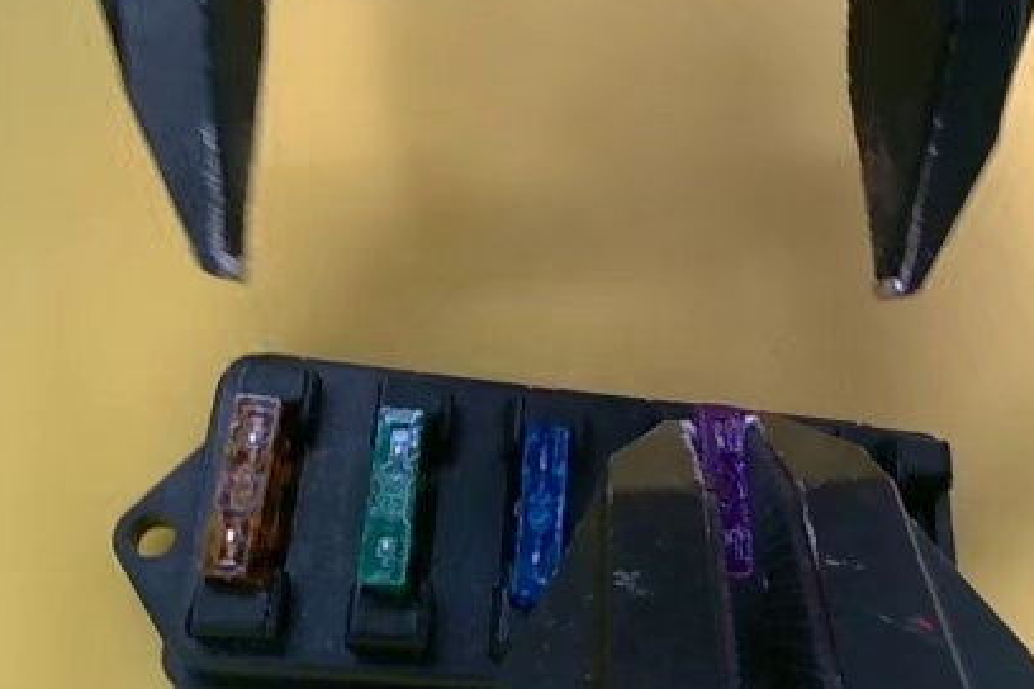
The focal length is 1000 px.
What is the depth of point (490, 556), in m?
0.116
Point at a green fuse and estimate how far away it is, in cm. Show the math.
Pixel: (399, 426)
Edge pixels: (382, 593), (399, 409)
Size in pixels = sqrt((399 - 382)^2 + (593 - 409)^2) = 185 px
Actual size ≈ 2.2 cm
Distance = focal length * actual size / size in pixels = 1000 * 2.2 / 185 = 11.9 cm
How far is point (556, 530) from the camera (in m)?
0.117
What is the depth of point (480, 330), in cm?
15.2
